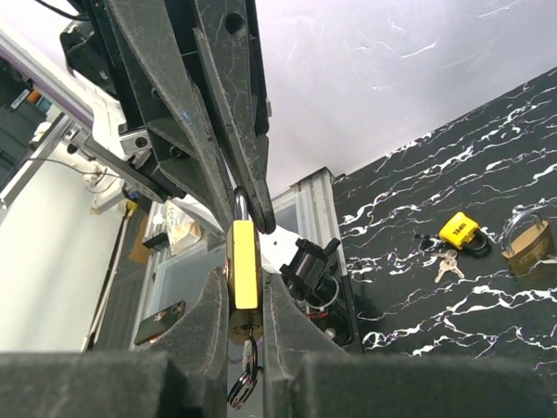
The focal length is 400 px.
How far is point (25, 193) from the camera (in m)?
2.53
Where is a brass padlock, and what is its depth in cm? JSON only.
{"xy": [527, 249], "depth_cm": 50.6}
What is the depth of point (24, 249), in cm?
236.5
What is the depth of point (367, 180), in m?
0.81
